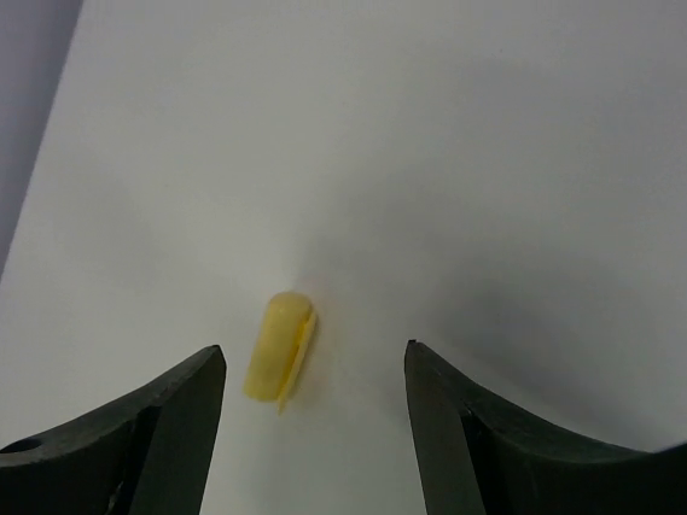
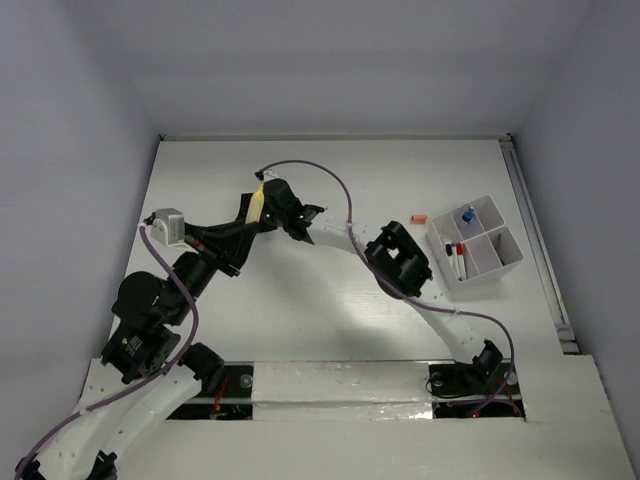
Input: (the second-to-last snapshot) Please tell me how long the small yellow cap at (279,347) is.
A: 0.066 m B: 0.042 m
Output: B
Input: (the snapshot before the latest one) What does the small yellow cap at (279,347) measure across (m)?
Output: 0.019 m
